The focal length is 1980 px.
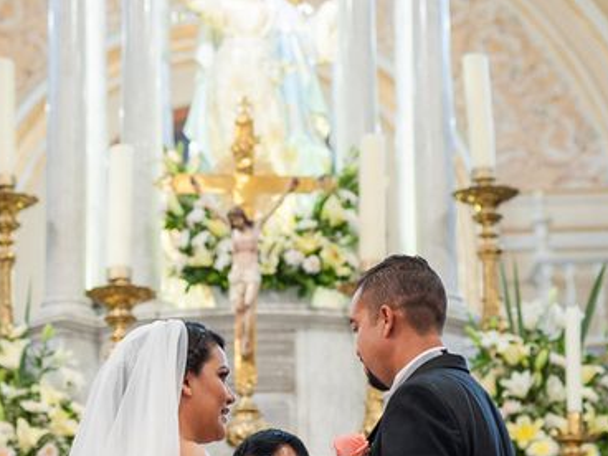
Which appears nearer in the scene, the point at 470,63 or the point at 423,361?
the point at 423,361

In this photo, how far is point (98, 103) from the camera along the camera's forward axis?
11186mm

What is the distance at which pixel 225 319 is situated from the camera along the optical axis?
9.15 m

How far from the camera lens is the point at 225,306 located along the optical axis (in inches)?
375

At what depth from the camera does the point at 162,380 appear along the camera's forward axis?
4388 mm

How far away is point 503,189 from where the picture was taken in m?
7.25

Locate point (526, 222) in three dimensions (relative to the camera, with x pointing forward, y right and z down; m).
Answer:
(14.51, 1.62, -0.04)

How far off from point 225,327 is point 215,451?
0.76m

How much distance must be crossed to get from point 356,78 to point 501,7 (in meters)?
5.04

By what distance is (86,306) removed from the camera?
9684 millimetres

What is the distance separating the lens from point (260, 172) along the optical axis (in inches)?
408

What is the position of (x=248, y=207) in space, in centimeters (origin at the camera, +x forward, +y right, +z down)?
(861, -24, -9)

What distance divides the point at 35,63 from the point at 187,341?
34.9 ft

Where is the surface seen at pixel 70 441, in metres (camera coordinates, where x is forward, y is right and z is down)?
(7.51, -0.89, 0.82)

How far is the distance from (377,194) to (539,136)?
278 inches

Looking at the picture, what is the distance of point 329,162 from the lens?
10537mm

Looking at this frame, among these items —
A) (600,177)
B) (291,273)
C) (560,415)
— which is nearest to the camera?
(560,415)

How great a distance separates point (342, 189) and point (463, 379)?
553cm

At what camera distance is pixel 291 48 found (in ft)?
37.0

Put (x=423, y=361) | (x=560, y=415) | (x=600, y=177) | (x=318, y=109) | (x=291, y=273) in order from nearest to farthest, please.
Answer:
(x=423, y=361) < (x=560, y=415) < (x=291, y=273) < (x=318, y=109) < (x=600, y=177)

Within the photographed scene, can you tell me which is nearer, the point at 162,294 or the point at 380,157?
the point at 380,157

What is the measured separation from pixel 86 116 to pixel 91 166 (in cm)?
79

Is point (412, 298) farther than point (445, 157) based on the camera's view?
No
